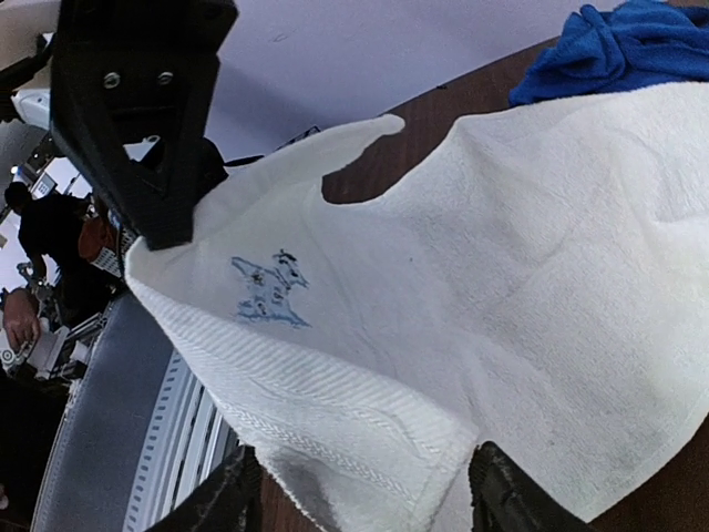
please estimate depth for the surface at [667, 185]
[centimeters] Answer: It's 15.5 centimeters away.
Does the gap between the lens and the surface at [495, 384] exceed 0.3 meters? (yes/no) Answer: No
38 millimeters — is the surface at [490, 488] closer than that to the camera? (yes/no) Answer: No
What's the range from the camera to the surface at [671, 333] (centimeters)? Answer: I'd say 12.9 centimeters.
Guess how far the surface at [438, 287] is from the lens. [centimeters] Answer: Close to 22.6 centimeters.
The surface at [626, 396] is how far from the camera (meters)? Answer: About 0.128 meters.
